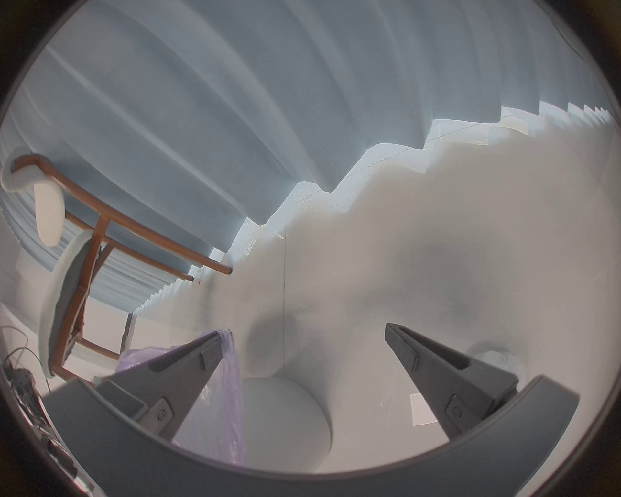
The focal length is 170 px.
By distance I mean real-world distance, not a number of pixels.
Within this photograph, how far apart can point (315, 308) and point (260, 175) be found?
31.6 cm

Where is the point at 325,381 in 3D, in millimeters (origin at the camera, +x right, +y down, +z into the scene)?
(25, 202, 217)

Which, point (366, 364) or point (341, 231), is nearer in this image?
point (366, 364)

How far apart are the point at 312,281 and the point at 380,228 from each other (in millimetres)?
160

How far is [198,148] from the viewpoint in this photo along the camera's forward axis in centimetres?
26.2

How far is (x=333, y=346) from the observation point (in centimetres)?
23.8

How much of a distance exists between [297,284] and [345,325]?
0.420 ft

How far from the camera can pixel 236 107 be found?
0.258 m

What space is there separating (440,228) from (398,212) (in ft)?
0.258

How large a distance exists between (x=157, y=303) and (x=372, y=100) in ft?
5.213

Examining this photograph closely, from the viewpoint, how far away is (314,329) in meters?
0.270

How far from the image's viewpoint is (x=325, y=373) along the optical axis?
0.733ft

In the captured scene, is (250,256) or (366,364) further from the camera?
(250,256)

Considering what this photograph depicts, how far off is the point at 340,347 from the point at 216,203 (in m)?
0.477

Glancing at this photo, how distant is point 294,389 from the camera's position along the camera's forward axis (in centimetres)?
21.6

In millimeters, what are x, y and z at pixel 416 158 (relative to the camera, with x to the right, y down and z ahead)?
(234, -201, 301)

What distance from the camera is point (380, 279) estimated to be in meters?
0.246

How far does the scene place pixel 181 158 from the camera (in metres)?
0.253

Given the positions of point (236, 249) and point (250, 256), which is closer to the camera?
point (250, 256)

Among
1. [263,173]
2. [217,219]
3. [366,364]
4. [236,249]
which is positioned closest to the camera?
[366,364]

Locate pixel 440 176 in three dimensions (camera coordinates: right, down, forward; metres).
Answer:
(0.249, -0.140, 0.253)

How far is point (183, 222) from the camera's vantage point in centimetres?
39.4

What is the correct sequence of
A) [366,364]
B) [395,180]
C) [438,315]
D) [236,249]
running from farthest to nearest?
1. [236,249]
2. [395,180]
3. [366,364]
4. [438,315]
